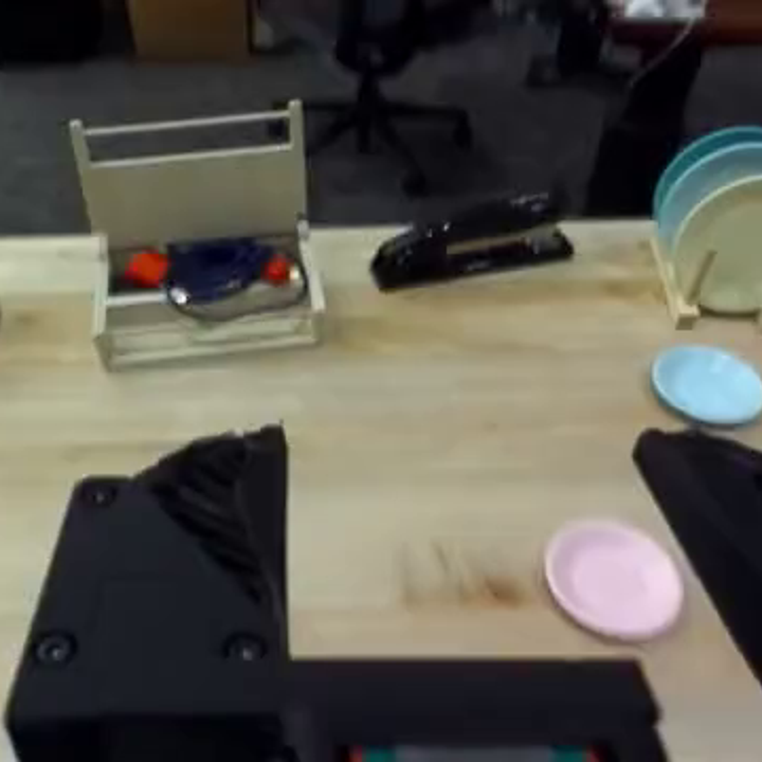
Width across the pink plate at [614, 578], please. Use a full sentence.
The span of the pink plate at [614, 578] from edge to edge is 84 millimeters.
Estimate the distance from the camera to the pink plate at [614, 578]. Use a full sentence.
The depth of the pink plate at [614, 578] is 476 millimeters.
